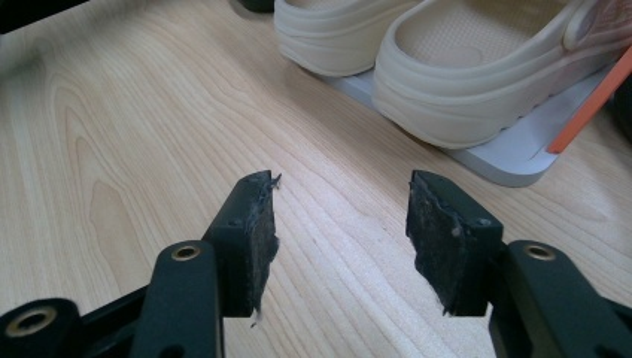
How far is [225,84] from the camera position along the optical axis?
0.928 ft

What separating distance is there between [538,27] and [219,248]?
25.4cm

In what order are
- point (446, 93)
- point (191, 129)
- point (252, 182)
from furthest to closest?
1. point (191, 129)
2. point (446, 93)
3. point (252, 182)

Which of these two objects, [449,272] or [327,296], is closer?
[449,272]

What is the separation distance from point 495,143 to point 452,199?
141mm

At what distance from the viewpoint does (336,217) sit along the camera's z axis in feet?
0.638

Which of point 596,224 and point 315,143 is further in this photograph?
point 315,143

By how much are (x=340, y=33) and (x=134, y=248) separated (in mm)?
192

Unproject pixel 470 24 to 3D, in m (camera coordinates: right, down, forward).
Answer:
(0.105, -0.104, 0.218)

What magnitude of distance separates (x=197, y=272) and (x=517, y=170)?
0.610ft

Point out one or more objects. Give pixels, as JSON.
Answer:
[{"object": "clogs", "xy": [449, 67]}]

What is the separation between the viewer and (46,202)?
0.753 ft

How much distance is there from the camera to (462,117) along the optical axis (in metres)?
0.174

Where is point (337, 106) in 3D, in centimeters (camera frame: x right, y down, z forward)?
(1.7, -5.5, 25.0)

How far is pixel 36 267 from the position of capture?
199 millimetres

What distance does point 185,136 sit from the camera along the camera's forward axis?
25.1 cm

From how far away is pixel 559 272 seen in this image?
61 millimetres

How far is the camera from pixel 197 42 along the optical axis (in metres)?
0.329
